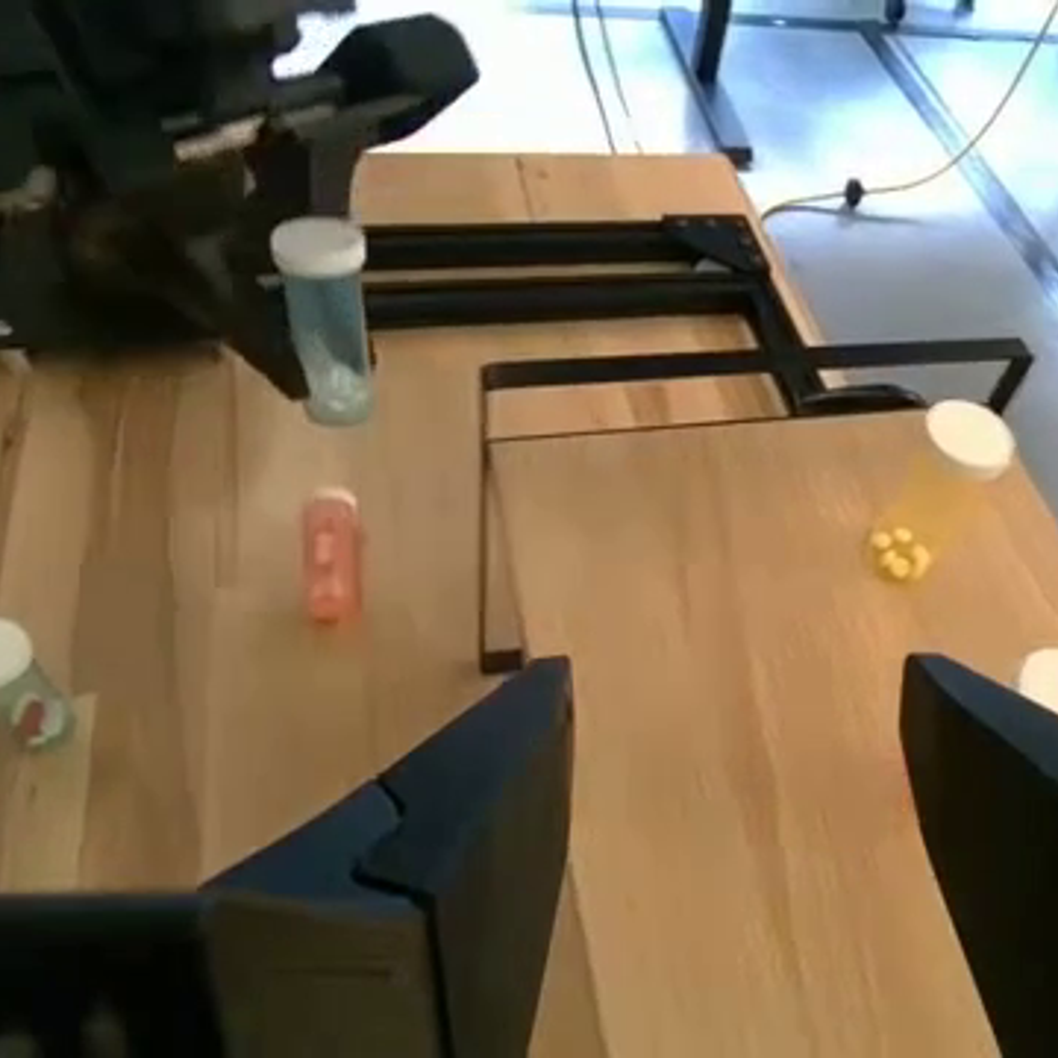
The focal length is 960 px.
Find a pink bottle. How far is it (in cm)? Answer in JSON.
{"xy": [327, 553], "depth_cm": 43.9}
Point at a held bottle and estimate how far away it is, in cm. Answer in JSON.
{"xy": [324, 315], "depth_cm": 28.1}
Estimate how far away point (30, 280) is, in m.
0.487
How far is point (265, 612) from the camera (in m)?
0.433
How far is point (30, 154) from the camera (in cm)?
24.4
